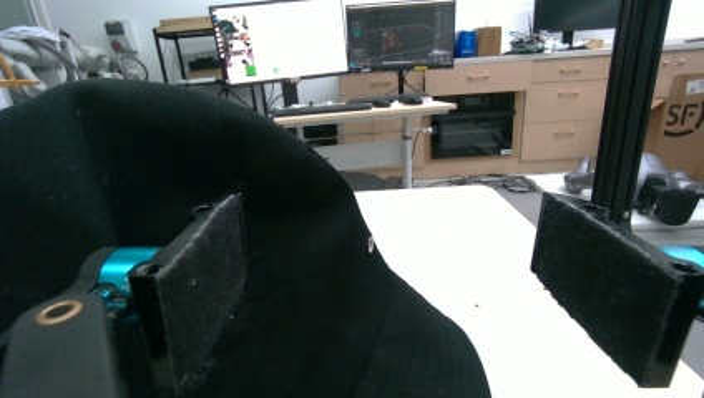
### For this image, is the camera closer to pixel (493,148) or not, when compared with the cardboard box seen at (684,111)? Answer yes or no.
no

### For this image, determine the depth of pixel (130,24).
around 305 cm

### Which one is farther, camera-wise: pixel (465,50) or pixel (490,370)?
pixel (465,50)

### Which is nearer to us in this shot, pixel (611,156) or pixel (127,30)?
pixel (611,156)

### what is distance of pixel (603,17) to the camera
around 270 cm

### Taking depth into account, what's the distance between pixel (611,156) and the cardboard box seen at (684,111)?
around 165 cm

